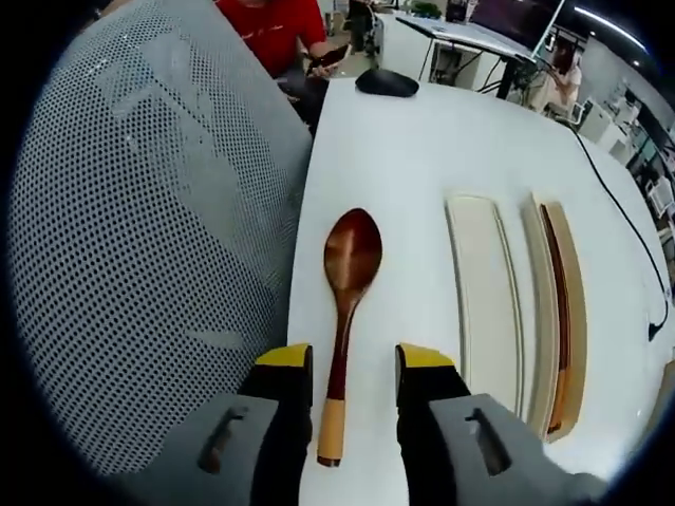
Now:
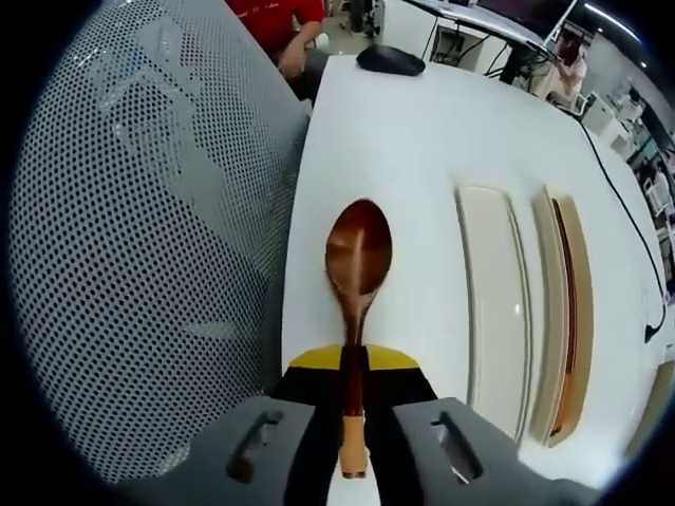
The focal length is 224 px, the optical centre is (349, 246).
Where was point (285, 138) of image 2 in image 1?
[289, 158]
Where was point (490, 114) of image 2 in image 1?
[481, 128]
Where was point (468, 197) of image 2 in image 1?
[456, 205]
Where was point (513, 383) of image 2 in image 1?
[508, 382]
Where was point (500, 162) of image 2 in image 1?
[489, 173]
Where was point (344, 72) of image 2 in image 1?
[344, 95]
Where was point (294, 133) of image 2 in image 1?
[299, 153]
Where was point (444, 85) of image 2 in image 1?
[437, 103]
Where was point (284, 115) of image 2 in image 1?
[290, 136]
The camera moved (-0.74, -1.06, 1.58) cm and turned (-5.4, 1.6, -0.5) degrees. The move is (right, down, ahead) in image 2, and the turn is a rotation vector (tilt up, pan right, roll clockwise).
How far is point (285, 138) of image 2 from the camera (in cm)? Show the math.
Same point in image 1: (289, 158)
Lens distortion: too large to triangulate
Depth by eye: about 17.7 cm
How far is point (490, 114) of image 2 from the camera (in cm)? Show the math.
Same point in image 1: (481, 128)
Lens distortion: too large to triangulate
Depth by eye: about 21.7 cm
